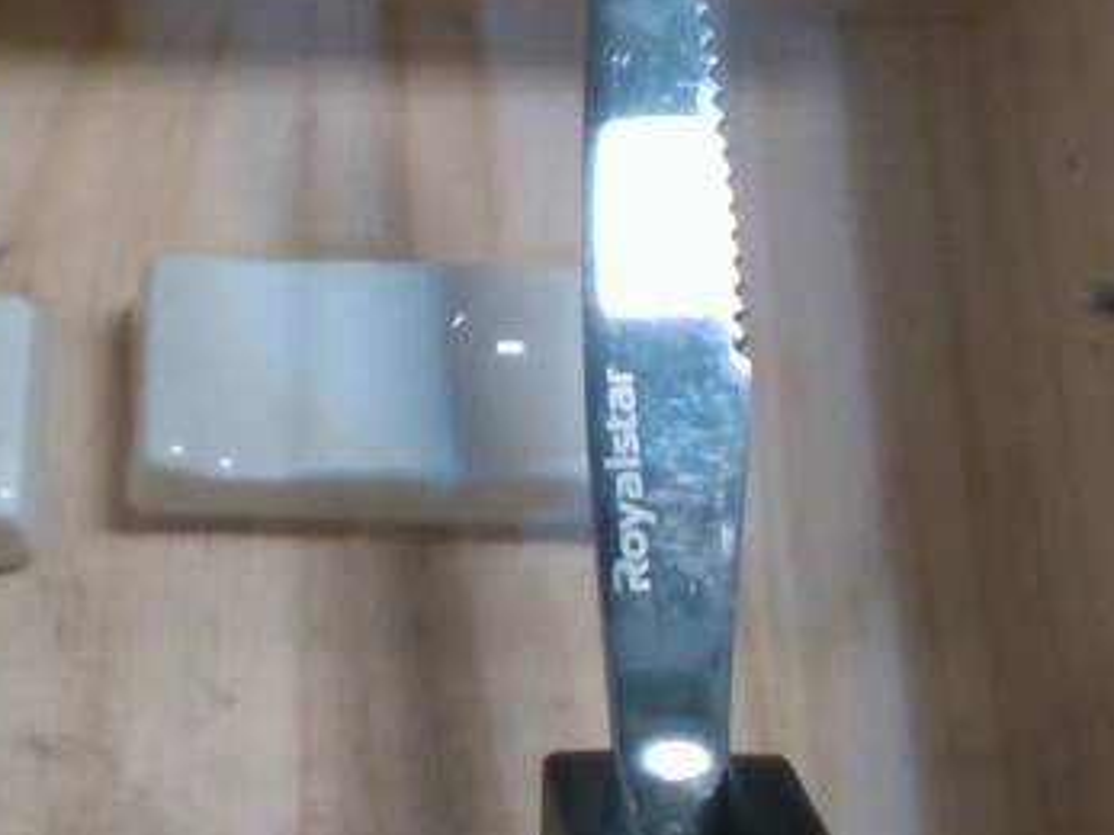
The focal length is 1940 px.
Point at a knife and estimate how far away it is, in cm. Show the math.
Position in the image: (662, 322)
Edges: (585, 353), (743, 353)
Apparent size = 743 - 585 = 158 px
Actual size ≈ 1.5 cm
Depth = focal length * actual size / apparent size = 1940 * 1.5 / 158 = 18.4 cm
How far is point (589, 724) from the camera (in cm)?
25.1
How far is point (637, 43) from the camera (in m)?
0.189
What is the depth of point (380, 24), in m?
0.284
